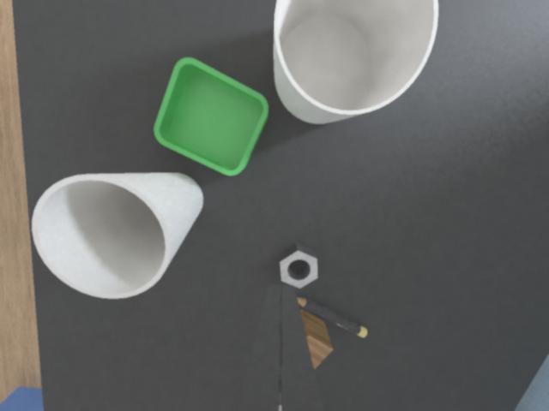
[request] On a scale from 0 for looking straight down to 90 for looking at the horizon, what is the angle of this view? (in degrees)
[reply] 15
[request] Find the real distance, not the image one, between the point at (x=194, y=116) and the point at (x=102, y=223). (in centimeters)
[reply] 11.8
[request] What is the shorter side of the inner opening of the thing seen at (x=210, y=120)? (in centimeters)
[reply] 6.7
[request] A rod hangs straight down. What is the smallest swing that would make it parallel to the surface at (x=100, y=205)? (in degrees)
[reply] 6
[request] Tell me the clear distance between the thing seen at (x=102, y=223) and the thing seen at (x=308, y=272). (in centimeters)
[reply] 9.5
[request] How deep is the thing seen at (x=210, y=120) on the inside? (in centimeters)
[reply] 2.1
